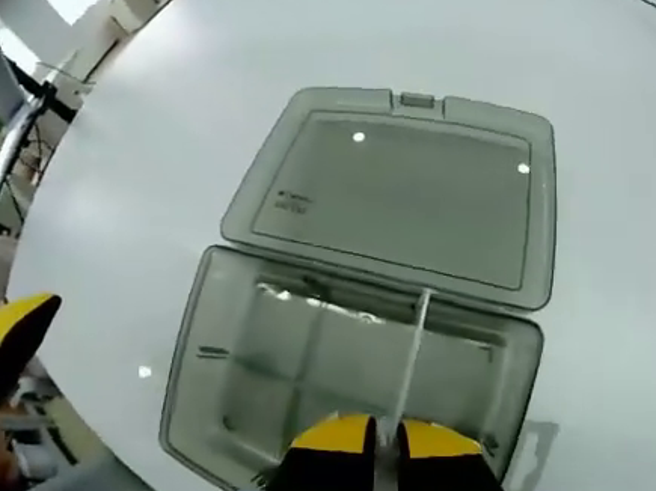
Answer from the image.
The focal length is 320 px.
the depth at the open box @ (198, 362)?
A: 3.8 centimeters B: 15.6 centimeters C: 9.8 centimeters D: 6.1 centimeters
B
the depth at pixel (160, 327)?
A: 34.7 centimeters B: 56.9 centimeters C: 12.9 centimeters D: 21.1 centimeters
D
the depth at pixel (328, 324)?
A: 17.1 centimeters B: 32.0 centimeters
A
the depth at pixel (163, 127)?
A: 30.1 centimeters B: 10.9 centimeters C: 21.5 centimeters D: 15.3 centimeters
A
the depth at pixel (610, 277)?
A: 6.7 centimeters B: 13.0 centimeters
B
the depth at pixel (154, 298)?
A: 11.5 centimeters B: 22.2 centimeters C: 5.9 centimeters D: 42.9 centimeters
B
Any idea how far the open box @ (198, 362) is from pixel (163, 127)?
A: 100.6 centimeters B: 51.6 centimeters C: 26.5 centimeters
C
